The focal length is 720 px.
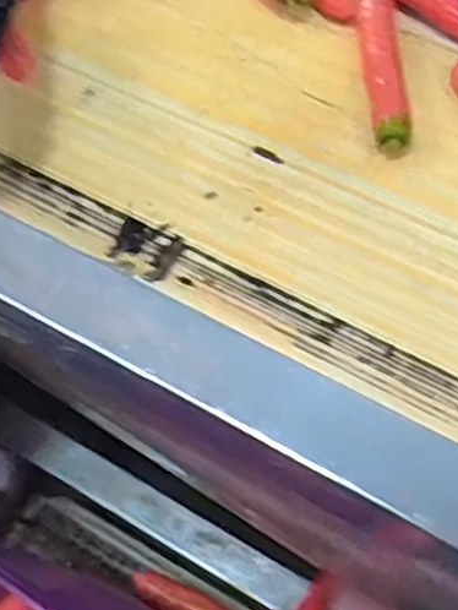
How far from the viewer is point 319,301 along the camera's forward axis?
0.573m

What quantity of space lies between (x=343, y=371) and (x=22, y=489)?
0.323 m

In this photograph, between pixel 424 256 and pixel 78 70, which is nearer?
pixel 424 256

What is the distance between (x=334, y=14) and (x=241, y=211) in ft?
0.867

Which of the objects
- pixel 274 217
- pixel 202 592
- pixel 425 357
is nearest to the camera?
pixel 425 357

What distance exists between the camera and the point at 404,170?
63.6cm

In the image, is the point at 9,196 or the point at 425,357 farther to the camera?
the point at 9,196

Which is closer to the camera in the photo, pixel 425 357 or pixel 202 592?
pixel 425 357

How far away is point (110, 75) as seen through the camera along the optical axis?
0.707 metres

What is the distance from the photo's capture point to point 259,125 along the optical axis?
670 mm

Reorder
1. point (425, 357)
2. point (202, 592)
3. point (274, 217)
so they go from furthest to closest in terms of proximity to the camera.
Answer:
point (202, 592) → point (274, 217) → point (425, 357)

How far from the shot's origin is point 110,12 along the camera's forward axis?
2.476 feet

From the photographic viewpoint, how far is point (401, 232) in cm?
60.7

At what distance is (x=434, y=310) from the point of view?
1.847ft

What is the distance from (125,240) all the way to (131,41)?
25.3 centimetres

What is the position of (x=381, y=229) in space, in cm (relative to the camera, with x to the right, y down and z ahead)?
(13.2, -6.5, 61.3)

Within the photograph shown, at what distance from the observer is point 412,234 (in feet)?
1.984

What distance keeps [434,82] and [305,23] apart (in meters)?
0.154

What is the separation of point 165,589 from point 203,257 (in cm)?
31.5

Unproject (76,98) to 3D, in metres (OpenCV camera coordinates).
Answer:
(-0.149, -0.202, 0.693)

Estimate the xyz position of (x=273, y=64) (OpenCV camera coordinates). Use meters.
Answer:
(0.045, -0.245, 0.709)

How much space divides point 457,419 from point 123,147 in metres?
0.373

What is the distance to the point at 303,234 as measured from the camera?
0.611 meters
